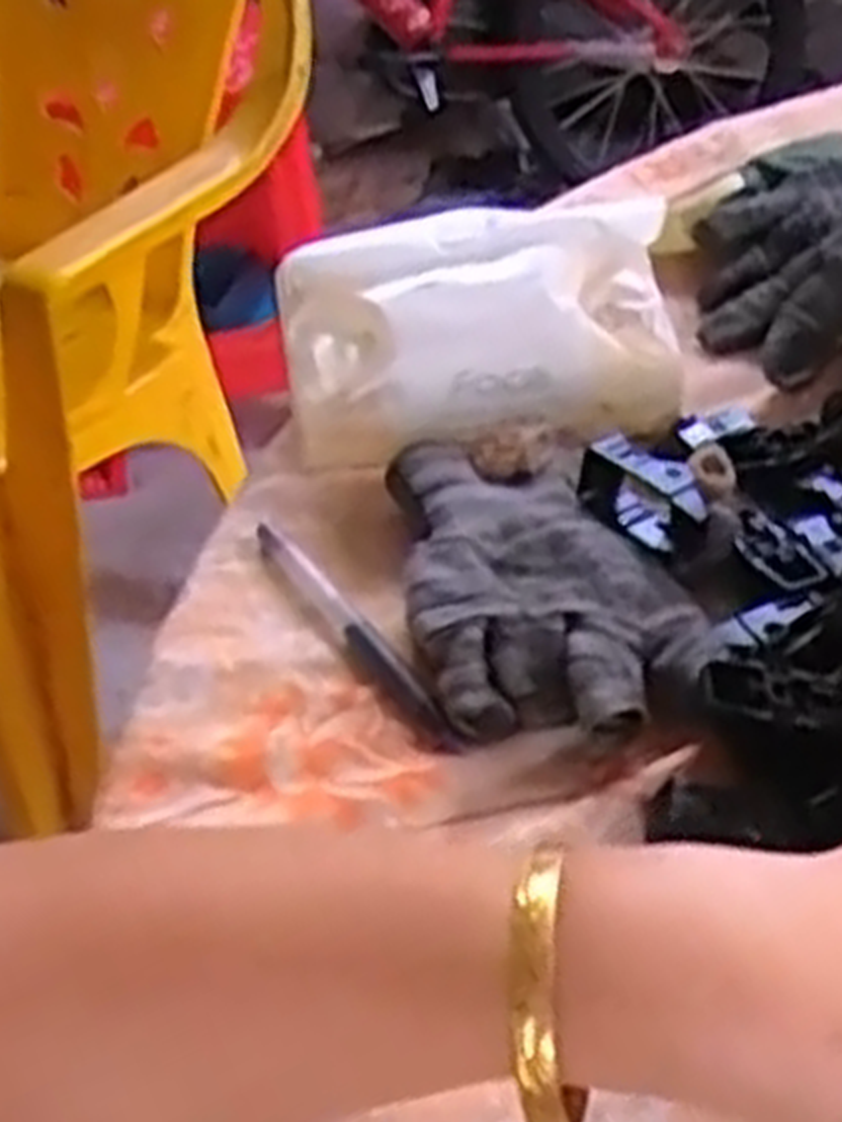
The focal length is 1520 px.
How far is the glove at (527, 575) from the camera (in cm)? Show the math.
Edges: (405, 616), (707, 618)
Actual size ≈ 9.8 cm
Size in the image = √((707 − 405)² + (618 − 616)²) = 302 px
Depth = focal length × actual size ÷ size in the image = 1520 × 9.8 ÷ 302 = 49.3 cm
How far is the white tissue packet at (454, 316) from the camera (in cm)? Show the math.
Edges: (285, 356), (665, 306)
Actual size ≈ 14.6 cm
Size in the image = √((665 − 285)² + (356 − 306)²) = 383 px
Depth = focal length × actual size ÷ size in the image = 1520 × 14.6 ÷ 383 = 57.9 cm
